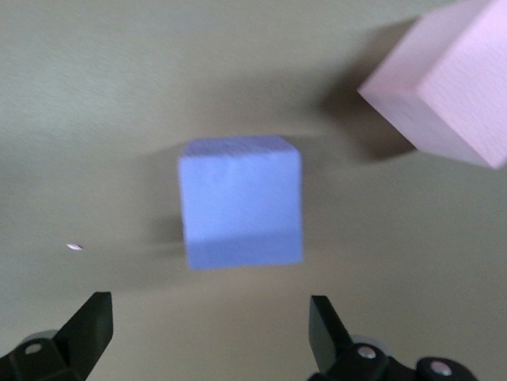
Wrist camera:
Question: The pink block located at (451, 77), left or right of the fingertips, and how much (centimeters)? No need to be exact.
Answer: 11 centimeters right.

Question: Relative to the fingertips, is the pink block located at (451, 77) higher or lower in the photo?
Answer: Higher.

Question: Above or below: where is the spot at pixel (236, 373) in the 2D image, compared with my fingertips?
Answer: Below.

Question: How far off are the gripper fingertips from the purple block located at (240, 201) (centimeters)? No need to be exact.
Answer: 6 centimeters.

